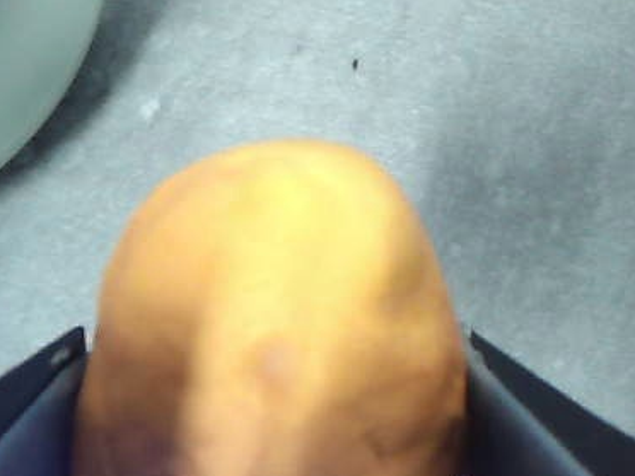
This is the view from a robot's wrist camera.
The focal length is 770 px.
Question: How much farther from the camera is point [620, 410] than point [157, 309]?
Answer: I'd say 18.2 cm.

Question: The potato near [270, 355] from point [224, 144], distance? It may not be in the frame, in which case answer "None".
Answer: Looks like 22.8 cm.

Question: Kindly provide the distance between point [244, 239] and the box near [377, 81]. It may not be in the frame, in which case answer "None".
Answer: None

